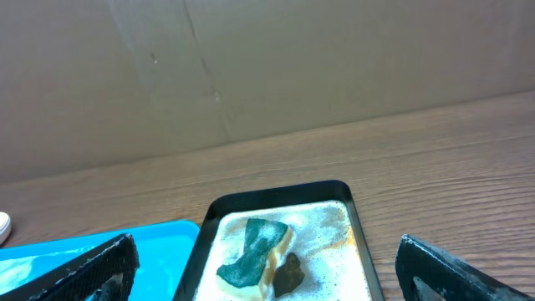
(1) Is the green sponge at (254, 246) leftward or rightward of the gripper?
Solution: Left.
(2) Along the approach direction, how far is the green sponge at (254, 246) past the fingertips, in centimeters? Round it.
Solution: 15 cm.
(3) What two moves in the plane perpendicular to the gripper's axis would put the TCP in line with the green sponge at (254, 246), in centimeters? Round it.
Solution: 1 cm to the left, 15 cm down.
